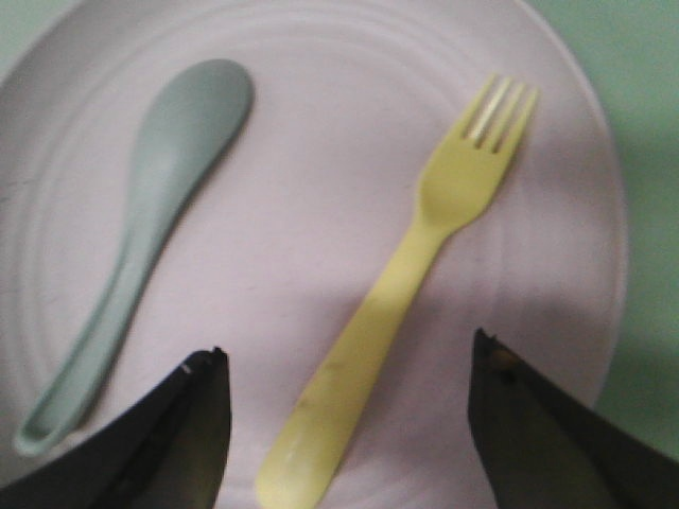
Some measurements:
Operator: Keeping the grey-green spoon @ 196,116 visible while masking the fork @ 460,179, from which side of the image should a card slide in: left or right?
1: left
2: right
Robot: 2
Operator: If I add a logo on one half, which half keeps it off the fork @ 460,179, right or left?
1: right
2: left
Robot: 2
